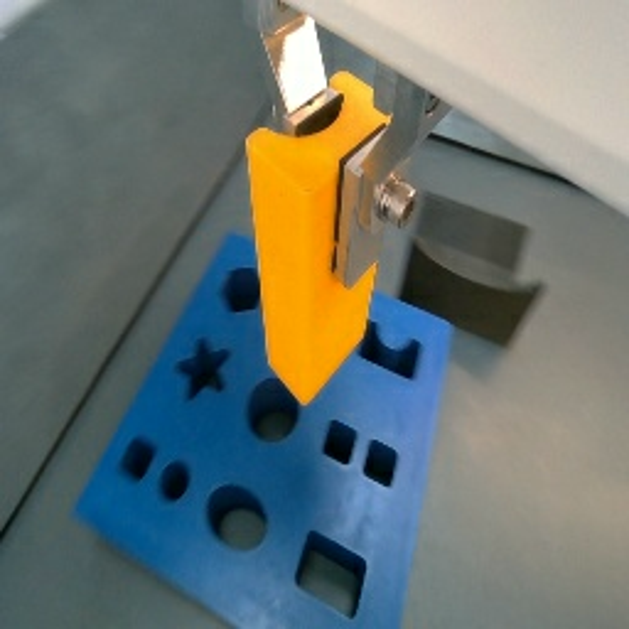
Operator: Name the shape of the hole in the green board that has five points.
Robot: It's a star, but the board is blue.
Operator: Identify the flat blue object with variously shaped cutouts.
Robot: A shape-sorting board
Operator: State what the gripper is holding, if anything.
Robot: A yellow-orange block with a curved notch
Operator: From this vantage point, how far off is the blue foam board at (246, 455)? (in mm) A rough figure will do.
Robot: 289 mm.
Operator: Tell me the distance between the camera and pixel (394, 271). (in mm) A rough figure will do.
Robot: 434 mm.
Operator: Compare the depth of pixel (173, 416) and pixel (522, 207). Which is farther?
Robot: Pixel (522, 207).
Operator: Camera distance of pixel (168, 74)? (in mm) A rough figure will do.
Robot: 411 mm.
